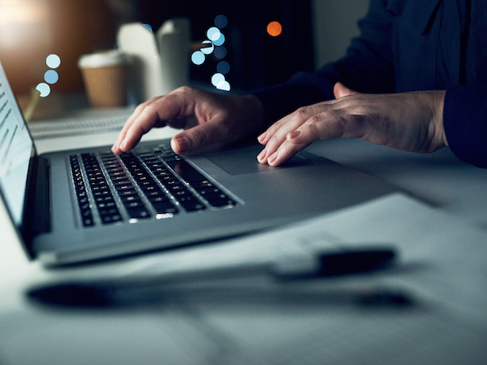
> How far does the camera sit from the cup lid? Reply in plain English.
It's 37.8in away.
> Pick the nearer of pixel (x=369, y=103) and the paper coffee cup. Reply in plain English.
I'd say pixel (x=369, y=103).
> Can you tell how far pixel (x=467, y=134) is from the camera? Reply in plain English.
19.5in, roughly.
